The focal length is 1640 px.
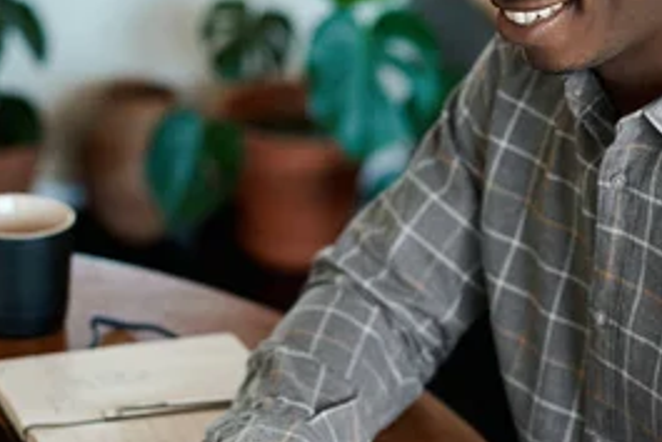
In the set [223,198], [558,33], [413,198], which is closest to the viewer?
[558,33]

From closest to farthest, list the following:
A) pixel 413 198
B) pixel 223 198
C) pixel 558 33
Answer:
pixel 558 33 < pixel 413 198 < pixel 223 198

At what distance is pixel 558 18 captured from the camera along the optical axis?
1.19 metres

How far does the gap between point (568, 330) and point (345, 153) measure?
6.11 feet

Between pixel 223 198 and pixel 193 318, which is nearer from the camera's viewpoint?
pixel 193 318

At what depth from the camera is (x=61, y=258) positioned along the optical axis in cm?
143

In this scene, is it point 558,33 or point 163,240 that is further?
point 163,240

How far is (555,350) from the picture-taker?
1.36 meters

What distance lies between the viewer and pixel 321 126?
336 cm

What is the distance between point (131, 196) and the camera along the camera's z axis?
3.49 metres

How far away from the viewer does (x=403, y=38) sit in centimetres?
312

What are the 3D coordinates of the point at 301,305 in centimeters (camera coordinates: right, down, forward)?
(-3, 7, 143)

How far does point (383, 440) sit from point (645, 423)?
217 mm

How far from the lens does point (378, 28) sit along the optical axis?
10.3 ft

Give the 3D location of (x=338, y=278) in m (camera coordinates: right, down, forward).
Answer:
(0.01, 0.05, 1.45)

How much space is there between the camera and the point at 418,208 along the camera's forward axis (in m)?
1.45

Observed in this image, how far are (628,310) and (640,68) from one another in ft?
0.60

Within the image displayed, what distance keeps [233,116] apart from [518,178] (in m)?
2.13

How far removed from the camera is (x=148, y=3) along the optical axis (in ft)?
11.7

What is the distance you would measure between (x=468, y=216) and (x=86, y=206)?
2.31m

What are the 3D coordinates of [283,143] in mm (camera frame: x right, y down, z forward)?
(-95, -155, 3301)

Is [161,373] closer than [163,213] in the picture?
Yes

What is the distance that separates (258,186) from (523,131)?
6.56 feet
